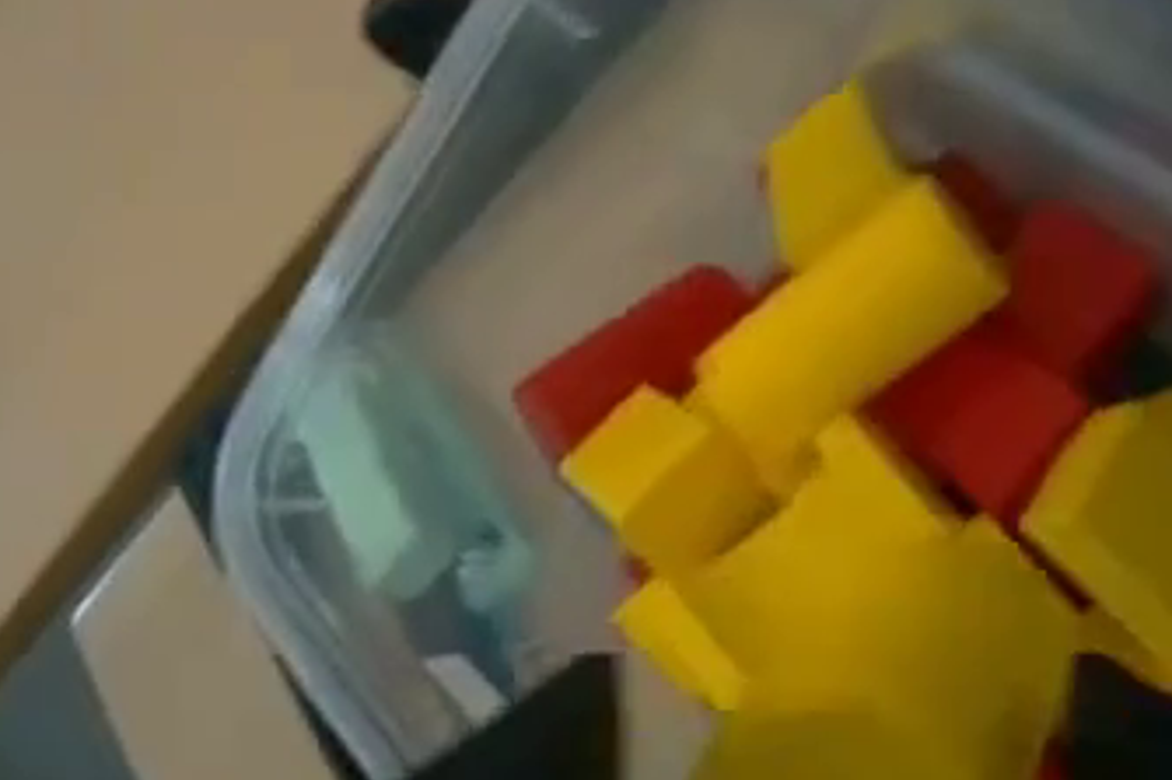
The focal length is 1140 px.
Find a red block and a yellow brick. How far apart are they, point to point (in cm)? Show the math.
Red block: at (641, 348), depth ≈ 28.0 cm
Yellow brick: at (655, 466), depth ≈ 24.3 cm
Difference in the image plane ≈ 3.1 cm
Depth difference = 28.0 - 24.3 = 3.7 cm
Straight-line distance = sqrt(difference in the image plane^2 + depth difference^2) = sqrt(3.1^2 + 3.7^2) = 4.8 cm
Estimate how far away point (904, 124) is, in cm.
33.3
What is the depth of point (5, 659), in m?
0.547
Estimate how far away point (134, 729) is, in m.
0.463
